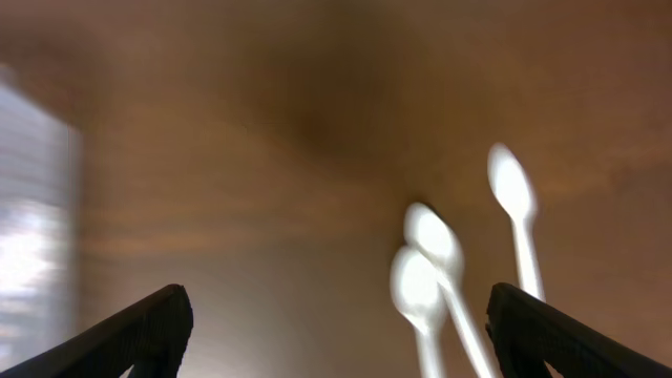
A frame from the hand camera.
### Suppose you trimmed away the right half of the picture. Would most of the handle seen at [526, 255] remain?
no

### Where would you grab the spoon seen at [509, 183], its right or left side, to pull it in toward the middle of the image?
left

